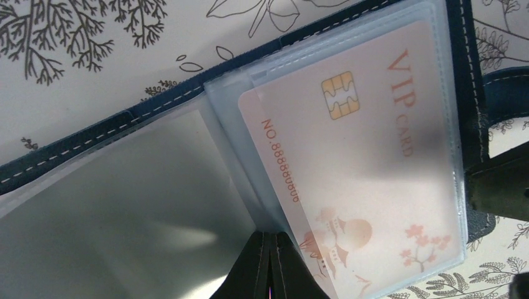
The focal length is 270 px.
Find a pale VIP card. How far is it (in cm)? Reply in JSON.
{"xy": [346, 121], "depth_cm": 7.5}
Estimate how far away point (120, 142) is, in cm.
7.5
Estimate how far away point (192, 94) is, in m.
0.076
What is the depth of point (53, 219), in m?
0.077
